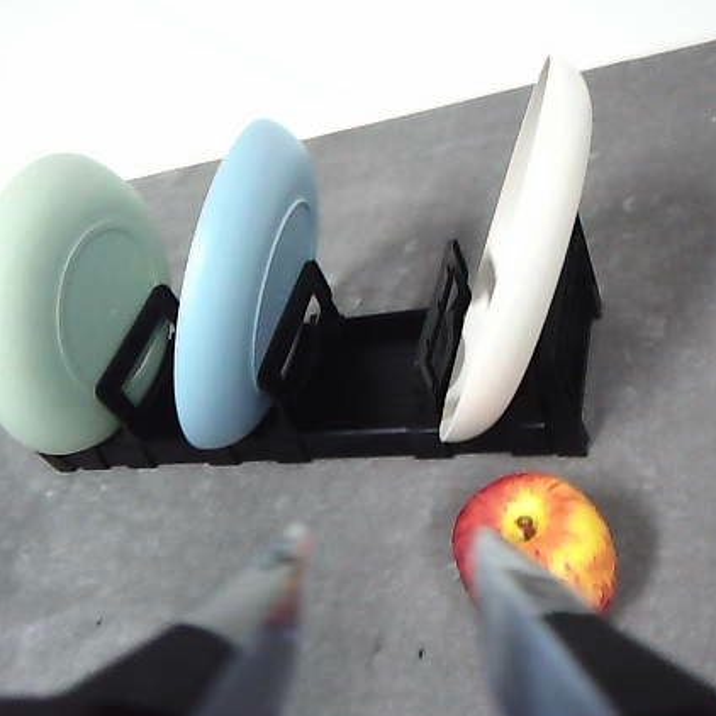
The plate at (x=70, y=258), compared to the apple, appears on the left side in the image.
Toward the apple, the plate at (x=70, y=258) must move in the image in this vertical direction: down.
